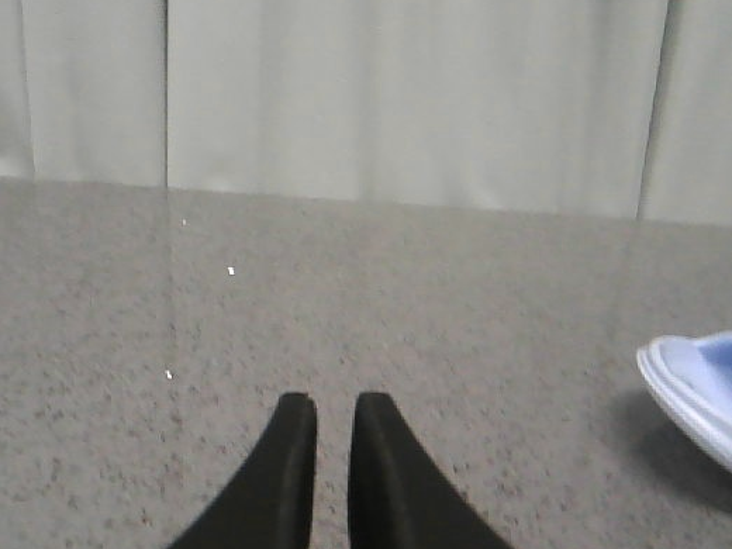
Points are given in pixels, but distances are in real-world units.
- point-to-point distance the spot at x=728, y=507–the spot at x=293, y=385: 185 mm
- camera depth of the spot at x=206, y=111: 606 mm
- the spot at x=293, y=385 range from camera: 333 mm
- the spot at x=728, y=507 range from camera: 279 mm
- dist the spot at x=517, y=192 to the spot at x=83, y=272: 392 mm
